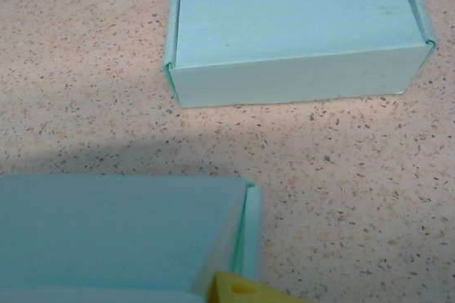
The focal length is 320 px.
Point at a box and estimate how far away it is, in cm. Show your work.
Location: (257, 35)
Edge pixels: (167, 38), (436, 38)
Apparent span = 436 - 167 = 269 px
True span: about 15.4 cm
Depth = focal length * true span / apparent span = 320 * 15.4 / 269 = 18.3 cm
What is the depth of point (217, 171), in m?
0.206
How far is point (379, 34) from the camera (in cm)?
18.1
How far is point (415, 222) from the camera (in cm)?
17.4
